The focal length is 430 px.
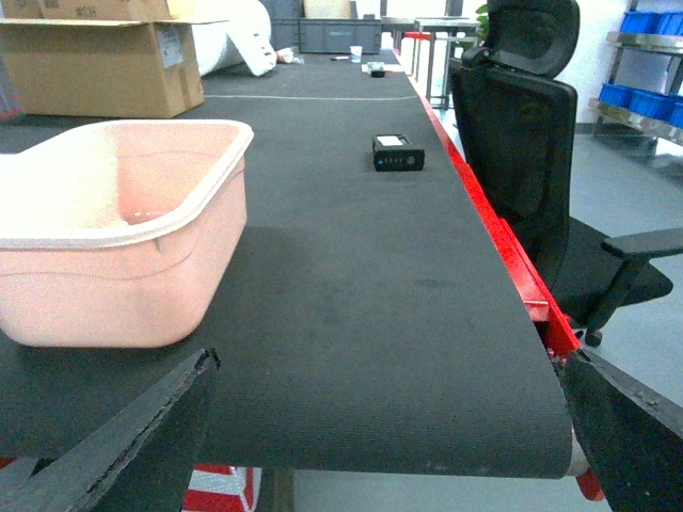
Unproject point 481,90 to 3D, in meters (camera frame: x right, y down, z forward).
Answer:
(0.315, -0.409, 0.998)

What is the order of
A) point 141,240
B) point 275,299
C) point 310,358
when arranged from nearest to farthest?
point 141,240 → point 310,358 → point 275,299

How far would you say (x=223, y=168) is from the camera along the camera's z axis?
0.426 meters

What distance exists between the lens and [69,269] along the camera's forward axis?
336 millimetres

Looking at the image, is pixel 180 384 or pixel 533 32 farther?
pixel 533 32

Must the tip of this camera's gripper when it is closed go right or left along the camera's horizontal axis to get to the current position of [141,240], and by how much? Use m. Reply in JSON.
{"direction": "left", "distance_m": 0.161}

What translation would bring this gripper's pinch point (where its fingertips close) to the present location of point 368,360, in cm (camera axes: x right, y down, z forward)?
(1.1, 6.9, 30.6)

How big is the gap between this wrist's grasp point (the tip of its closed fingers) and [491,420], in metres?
0.302

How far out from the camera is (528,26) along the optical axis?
2.981ft

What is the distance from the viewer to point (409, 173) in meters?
0.852

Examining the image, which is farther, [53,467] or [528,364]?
[528,364]

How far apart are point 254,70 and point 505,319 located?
182.3cm

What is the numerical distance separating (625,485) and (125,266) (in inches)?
13.54

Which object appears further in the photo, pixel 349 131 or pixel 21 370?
pixel 349 131

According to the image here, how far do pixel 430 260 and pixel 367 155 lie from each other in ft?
1.514

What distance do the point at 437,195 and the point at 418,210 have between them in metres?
0.077

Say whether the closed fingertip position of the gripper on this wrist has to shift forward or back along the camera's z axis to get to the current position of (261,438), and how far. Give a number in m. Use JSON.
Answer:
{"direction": "forward", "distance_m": 0.256}

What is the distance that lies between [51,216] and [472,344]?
0.490m

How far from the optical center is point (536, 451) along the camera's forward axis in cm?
34.8

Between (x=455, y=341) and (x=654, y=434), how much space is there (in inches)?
14.26

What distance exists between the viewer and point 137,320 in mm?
375

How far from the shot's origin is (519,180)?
1042 mm

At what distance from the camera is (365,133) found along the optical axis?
109.9cm

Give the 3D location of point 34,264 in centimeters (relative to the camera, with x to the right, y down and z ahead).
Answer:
(-24.4, 0.0, 33.2)

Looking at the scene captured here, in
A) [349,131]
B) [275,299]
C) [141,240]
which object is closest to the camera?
[141,240]

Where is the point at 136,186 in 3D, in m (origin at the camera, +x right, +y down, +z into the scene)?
(-0.300, -0.111, 0.605)

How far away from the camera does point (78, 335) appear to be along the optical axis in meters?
0.385
